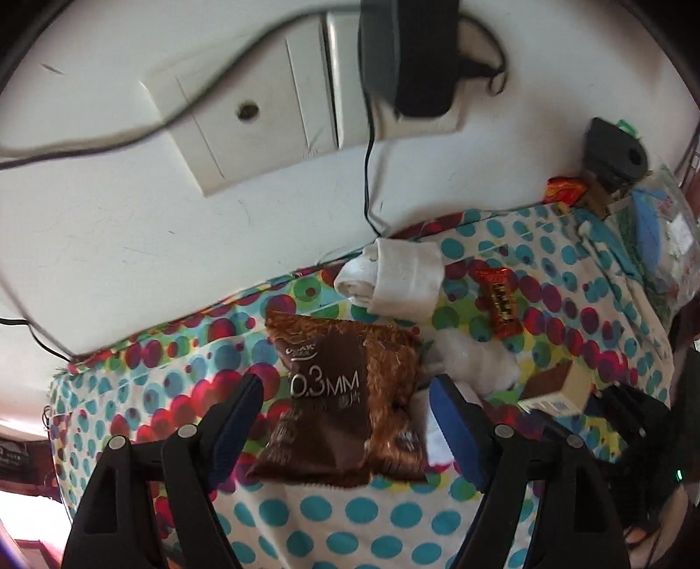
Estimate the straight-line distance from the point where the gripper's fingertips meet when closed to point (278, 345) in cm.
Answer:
5.1

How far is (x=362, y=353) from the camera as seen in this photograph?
0.16m

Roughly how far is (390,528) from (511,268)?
0.26 meters

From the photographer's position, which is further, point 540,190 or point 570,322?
point 540,190

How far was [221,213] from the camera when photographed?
0.516ft

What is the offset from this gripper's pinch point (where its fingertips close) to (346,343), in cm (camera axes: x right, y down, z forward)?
(0.1, -0.9, 3.6)

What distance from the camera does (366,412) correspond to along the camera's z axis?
0.14 m

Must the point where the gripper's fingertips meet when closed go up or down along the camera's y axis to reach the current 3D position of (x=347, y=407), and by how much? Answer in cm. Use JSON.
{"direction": "down", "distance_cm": 2.2}

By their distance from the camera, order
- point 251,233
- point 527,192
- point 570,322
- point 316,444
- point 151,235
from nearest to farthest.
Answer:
point 316,444, point 151,235, point 251,233, point 570,322, point 527,192

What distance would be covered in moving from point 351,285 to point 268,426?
0.13m

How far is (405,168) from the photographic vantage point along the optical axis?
0.586 ft

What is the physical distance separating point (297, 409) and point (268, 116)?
0.15m

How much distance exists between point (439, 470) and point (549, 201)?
1.163ft

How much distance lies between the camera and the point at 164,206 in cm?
13.1

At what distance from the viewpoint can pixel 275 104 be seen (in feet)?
0.33

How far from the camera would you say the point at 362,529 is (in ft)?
0.50

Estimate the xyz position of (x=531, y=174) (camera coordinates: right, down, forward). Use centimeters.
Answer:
(20.9, -14.2, 22.2)

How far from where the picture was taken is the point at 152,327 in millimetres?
229

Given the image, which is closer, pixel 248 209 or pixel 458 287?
pixel 248 209

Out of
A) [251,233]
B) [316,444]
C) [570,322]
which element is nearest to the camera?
[316,444]

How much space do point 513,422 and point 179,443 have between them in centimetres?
23.0

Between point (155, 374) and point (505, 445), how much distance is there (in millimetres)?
279

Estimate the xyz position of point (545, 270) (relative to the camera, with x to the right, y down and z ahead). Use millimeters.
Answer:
(216, -34, 229)

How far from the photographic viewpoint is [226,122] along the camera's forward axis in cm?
10.0

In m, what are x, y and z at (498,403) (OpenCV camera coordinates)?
(0.127, 0.084, 0.184)

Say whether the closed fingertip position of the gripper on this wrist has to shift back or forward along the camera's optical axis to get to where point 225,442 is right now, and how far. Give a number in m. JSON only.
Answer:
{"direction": "back", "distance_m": 0.061}

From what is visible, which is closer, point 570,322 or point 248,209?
point 248,209
